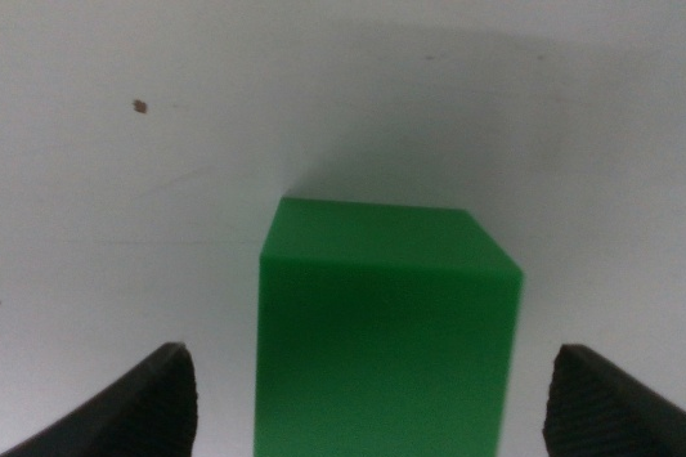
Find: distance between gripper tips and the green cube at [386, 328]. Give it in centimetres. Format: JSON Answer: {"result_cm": 1.2}
